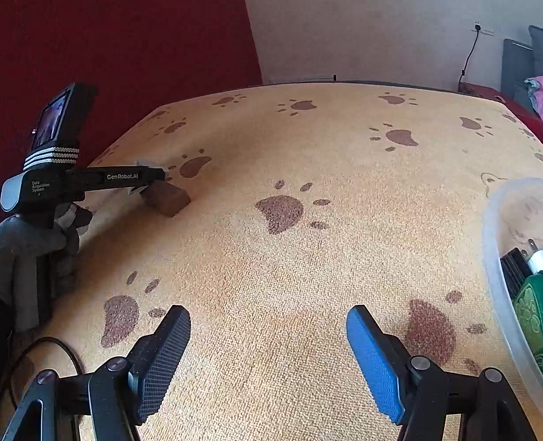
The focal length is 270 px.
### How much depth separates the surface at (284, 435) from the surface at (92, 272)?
around 10.7 centimeters

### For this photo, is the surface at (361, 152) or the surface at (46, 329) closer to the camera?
the surface at (46, 329)

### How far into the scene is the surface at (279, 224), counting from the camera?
around 21.3 centimeters

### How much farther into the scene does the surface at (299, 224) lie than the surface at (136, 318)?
around 3.9 centimeters

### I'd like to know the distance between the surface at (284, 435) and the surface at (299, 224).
around 14.8 centimeters

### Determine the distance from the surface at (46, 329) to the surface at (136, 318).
around 11.2 centimeters

